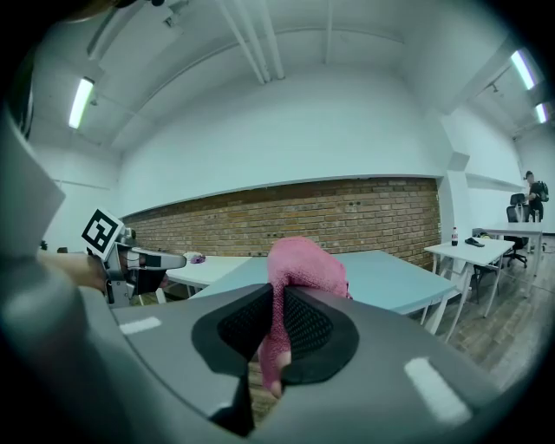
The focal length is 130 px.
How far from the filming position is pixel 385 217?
100.0 centimetres

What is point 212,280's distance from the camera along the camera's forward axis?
0.693 meters

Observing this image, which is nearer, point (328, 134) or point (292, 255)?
point (292, 255)

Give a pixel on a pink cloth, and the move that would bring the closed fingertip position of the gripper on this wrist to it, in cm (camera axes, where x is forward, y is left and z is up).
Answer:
(301, 264), offset (-0.7, -2.3, 1.9)

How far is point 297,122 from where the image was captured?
3.374ft

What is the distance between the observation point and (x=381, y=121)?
0.866 m

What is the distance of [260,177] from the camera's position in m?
1.106

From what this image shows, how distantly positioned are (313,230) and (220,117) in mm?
1588

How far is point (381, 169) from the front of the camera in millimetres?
890

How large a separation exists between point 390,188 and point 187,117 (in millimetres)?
2568

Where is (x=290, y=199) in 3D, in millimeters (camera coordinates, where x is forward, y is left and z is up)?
(1183, -88, 200)

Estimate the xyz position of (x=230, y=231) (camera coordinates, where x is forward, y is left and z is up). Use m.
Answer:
(1.306, 0.521, -0.106)

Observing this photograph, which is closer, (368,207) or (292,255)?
(292,255)

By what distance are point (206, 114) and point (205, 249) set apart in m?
1.652

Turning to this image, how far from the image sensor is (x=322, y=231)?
3.683ft

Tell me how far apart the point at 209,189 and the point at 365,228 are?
1.538 m

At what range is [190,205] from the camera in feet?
4.708

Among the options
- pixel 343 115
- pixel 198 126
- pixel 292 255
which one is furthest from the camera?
pixel 198 126
